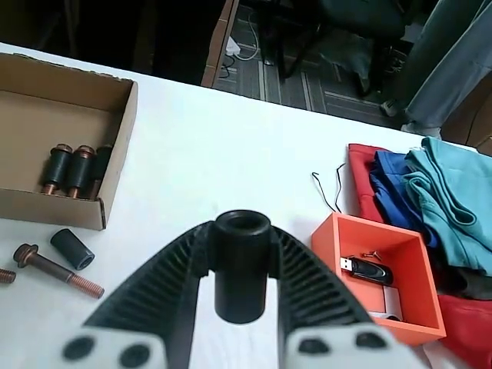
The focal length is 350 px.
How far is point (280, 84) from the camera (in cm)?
158.3
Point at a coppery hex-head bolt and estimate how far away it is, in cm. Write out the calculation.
Pixel: (26, 255)
Endpoints: (16, 251), (97, 284)
Apparent size = √((97 - 16)² + (284 - 251)²) = 87 px
Real size ≈ 6.6 cm
Distance from the camera = focal length · real size / apparent size = 350 · 6.6 / 87 = 26.6 cm
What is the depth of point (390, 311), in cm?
34.4
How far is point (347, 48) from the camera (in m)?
1.83
